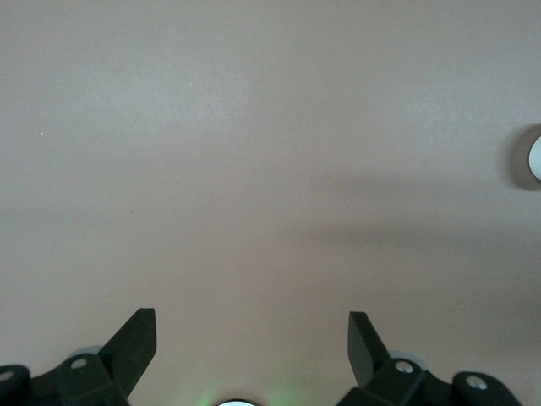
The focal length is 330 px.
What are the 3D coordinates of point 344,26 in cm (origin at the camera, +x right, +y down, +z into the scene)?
(11.9, -30.0, 54.2)

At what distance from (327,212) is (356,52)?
0.280 m

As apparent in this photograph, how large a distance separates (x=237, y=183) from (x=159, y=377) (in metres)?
0.436

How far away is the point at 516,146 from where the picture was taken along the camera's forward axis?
0.576 m

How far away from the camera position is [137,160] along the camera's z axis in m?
0.588

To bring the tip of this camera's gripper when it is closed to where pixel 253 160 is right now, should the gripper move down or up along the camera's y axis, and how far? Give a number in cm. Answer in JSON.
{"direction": "up", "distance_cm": 14.5}

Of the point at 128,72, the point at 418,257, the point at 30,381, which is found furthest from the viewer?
the point at 418,257

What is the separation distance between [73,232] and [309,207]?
0.446 m

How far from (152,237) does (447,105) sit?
581 mm

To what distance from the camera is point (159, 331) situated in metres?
0.651

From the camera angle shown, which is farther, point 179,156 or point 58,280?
point 58,280

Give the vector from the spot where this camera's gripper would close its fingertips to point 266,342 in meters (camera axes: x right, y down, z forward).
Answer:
(-0.003, 0.208, 0.487)

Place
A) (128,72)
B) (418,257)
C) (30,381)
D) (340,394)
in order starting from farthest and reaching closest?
(340,394) → (418,257) → (128,72) → (30,381)

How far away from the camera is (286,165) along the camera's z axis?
0.587 meters

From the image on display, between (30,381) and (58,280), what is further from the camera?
(58,280)

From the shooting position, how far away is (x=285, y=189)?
0.595 metres

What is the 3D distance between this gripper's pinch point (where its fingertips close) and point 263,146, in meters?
0.450

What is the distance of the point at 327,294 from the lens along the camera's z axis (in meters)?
0.631

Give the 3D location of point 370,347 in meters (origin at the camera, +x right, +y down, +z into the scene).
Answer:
(0.036, 0.052, 0.120)

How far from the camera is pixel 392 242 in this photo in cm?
61.0

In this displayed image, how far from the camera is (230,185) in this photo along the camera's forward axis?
1.951ft

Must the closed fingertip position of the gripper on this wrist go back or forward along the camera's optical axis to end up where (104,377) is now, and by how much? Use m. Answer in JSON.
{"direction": "back", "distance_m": 0.060}

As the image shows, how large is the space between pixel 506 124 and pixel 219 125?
504 mm

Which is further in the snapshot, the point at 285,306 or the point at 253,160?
the point at 285,306

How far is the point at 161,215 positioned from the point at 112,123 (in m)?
0.183

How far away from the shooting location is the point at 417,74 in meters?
0.555

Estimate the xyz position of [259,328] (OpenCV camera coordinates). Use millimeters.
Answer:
(-28, 241, 646)
